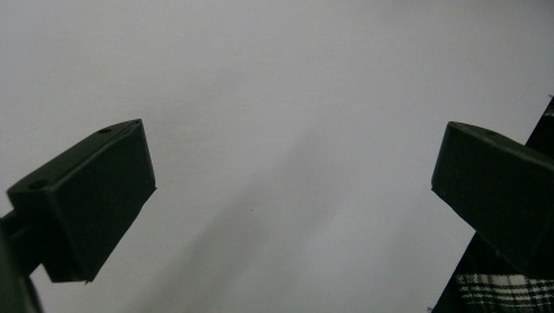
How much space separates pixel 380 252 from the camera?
0.492 ft

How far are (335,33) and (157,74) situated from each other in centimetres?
13.6

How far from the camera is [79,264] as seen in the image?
6.0 centimetres

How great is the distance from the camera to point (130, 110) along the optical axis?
0.556 ft

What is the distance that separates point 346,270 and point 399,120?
0.348 feet

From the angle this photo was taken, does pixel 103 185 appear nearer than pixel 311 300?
Yes

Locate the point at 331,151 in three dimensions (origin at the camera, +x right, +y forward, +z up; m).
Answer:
(0.033, 0.174, 0.003)

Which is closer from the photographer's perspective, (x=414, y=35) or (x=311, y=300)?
(x=311, y=300)

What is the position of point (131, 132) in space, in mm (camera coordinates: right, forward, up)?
(-41, 80, 7)

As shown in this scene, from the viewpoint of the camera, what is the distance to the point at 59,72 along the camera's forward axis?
0.574 feet

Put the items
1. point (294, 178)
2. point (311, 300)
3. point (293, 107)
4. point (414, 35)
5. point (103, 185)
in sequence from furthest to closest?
point (414, 35)
point (293, 107)
point (294, 178)
point (311, 300)
point (103, 185)

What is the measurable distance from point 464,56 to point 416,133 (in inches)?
3.81

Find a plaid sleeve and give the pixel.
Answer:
(502, 294)

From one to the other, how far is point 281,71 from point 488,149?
0.15 meters

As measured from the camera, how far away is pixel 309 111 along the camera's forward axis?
0.18 metres

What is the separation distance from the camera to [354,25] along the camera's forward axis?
22.8cm

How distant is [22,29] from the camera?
7.33 inches

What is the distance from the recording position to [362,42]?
0.722ft
